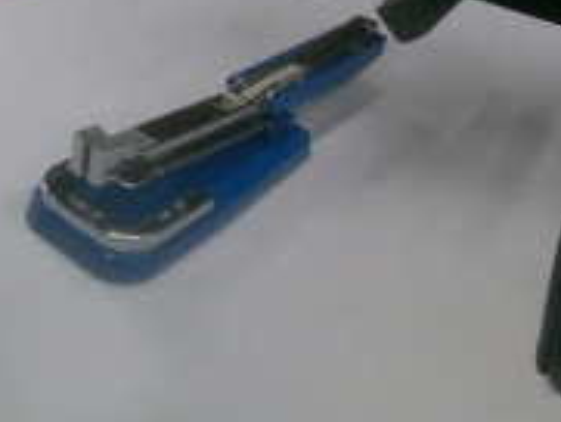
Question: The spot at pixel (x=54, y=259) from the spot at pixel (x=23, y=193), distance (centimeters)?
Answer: 3.9 centimeters

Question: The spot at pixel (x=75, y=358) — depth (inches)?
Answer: 7.8 inches

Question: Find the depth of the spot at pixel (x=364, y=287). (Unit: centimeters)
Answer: 25.7 centimeters

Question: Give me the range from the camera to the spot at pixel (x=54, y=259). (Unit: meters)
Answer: 0.227 meters

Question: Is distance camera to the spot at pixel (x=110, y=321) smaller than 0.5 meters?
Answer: Yes

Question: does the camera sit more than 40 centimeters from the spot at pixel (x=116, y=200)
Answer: No

